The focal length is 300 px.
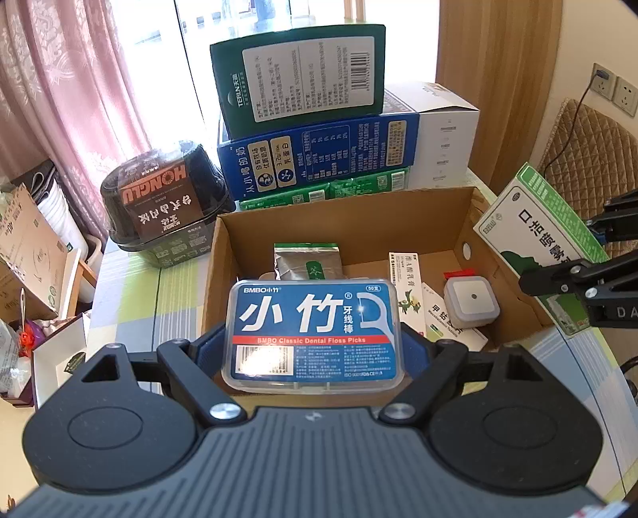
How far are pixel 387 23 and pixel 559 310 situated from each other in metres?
0.765

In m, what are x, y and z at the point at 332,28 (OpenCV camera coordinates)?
(0.023, -0.246, 0.254)

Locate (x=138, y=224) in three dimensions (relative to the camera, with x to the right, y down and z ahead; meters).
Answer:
(-0.239, -0.041, 0.363)

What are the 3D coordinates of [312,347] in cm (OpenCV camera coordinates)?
(0.1, 4.0, 12.4)

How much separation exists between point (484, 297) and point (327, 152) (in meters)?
0.274

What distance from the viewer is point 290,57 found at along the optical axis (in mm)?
272

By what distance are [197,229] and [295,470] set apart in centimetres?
41.4

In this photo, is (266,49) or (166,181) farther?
(166,181)

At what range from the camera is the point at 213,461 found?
0.142 ft

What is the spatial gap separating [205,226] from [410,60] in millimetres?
588

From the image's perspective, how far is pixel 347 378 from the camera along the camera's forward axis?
0.384 ft

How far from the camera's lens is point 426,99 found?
0.400 meters

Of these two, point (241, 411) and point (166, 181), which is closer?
point (241, 411)

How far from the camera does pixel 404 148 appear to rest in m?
0.399

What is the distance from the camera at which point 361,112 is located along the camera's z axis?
346mm

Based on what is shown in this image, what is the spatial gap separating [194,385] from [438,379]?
6.6 cm

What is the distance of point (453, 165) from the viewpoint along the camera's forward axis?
46.7 centimetres

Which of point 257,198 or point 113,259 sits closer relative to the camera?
point 257,198

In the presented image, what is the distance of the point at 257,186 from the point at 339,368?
0.318 metres

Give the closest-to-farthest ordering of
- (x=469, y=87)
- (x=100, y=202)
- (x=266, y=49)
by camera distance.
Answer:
(x=266, y=49) < (x=469, y=87) < (x=100, y=202)

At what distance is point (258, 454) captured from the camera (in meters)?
0.047

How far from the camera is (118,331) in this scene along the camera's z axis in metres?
0.383

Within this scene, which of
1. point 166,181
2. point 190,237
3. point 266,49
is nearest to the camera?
point 266,49
